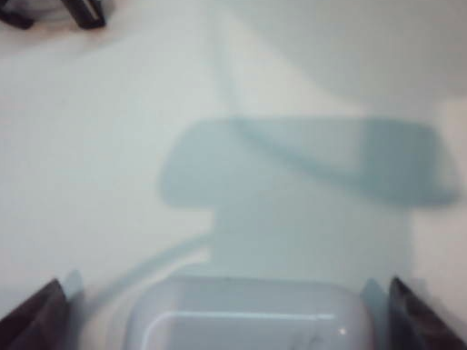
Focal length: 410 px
Distance from the fingertips to the case: 0.7 centimetres.
